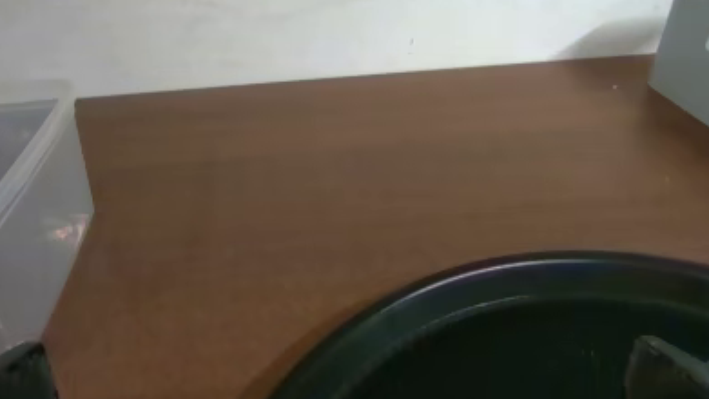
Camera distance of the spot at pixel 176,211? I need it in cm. roughly 42.6 cm
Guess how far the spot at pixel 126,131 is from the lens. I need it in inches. roughly 21.0 in
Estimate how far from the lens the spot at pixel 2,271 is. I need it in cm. roughly 27.3 cm
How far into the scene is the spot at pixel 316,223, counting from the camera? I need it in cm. roughly 40.8 cm
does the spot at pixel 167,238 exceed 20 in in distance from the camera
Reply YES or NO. NO
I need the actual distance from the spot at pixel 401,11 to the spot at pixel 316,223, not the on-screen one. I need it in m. roughly 0.281 m
